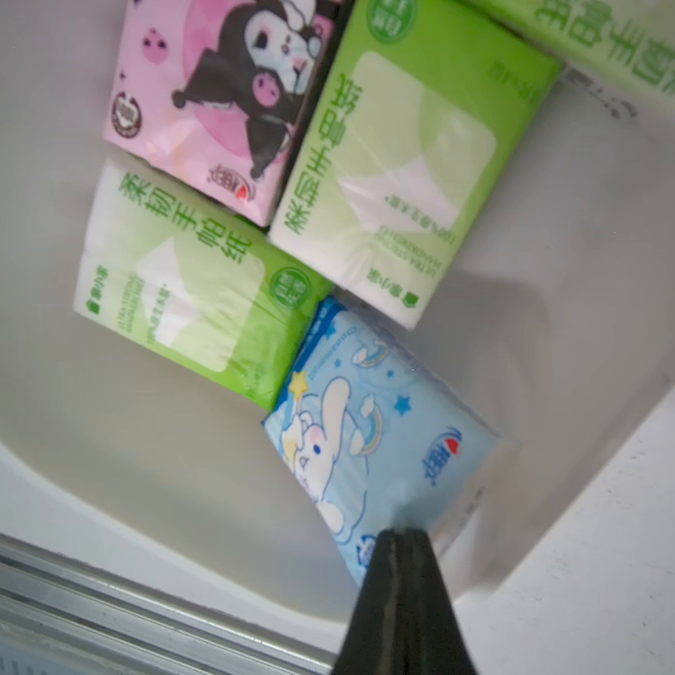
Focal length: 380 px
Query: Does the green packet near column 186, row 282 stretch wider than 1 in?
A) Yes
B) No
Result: A)
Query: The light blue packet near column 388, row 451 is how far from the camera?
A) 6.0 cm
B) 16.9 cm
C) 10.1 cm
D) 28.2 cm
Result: C)
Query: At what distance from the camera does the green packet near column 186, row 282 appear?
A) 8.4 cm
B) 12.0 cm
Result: B)
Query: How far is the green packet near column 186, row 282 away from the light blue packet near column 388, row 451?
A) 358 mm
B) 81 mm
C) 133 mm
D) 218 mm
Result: B)
